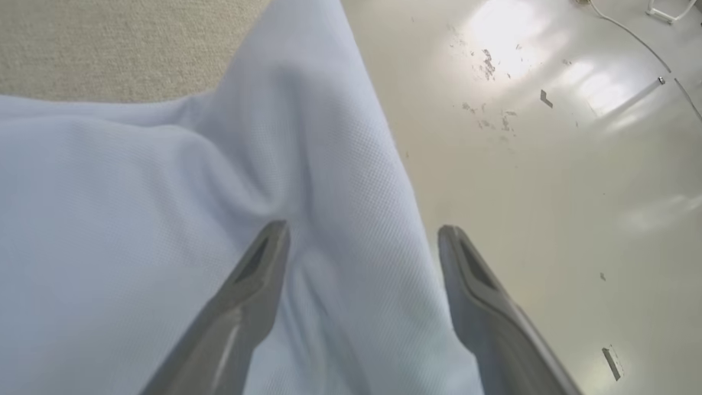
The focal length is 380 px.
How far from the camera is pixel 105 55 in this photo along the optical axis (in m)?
0.183

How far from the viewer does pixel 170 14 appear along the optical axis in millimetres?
214

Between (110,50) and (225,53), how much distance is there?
0.198 feet

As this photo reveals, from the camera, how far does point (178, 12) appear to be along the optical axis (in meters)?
0.219

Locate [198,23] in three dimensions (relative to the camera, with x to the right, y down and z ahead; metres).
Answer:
(-0.090, -0.104, 0.223)

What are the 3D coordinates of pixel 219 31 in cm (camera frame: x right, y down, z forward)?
(-7.9, -10.1, 22.8)

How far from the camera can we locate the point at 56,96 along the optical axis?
16.4cm

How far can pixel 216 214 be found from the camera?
0.142 m

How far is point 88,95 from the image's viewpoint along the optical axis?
0.561 ft

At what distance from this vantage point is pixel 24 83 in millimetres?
159

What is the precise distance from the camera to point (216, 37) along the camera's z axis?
22.4 centimetres

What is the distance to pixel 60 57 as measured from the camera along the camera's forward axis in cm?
17.2

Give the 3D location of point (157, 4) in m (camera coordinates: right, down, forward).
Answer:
(-0.111, -0.111, 0.214)
